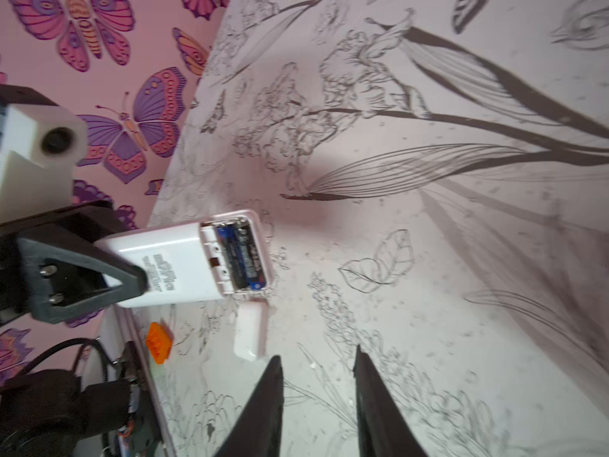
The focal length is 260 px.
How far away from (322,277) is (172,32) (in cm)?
61.7

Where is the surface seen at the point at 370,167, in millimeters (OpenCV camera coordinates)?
(59, -50, 223)

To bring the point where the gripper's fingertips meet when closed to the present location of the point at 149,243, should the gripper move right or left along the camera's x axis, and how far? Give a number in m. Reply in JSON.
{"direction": "left", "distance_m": 0.106}

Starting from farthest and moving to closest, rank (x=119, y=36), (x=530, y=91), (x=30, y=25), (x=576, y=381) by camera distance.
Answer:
(x=119, y=36)
(x=30, y=25)
(x=530, y=91)
(x=576, y=381)

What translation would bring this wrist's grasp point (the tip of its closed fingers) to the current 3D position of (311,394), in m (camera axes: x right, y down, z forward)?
(0.003, 0.082, 0.124)

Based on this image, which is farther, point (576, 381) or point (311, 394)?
point (311, 394)

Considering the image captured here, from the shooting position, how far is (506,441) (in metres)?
0.13

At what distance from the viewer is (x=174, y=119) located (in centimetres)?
61.3

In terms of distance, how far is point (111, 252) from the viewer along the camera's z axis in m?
0.19

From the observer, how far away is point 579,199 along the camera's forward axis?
0.13 meters

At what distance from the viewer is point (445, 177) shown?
178 mm

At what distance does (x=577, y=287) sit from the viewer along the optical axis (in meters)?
0.12

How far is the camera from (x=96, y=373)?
55.6 centimetres

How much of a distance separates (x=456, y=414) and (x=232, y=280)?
15.5 centimetres

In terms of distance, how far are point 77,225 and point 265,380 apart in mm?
210

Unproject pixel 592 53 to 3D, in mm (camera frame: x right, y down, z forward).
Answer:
(165, -94, 136)

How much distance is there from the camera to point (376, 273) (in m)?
0.20

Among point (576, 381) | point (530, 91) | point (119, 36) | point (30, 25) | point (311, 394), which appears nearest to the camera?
point (576, 381)

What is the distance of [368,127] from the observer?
9.19 inches

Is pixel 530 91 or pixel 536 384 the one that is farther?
pixel 530 91

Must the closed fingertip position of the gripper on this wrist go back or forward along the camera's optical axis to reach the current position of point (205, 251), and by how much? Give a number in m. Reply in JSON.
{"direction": "forward", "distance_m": 0.073}

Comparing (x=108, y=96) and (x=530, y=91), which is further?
(x=108, y=96)

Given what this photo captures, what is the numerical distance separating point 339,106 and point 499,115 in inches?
5.71

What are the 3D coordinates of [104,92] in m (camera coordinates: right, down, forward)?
(-0.393, -0.252, 0.524)

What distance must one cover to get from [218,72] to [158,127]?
0.669 ft

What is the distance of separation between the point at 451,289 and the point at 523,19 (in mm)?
177

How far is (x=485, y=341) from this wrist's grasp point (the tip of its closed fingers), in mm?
115
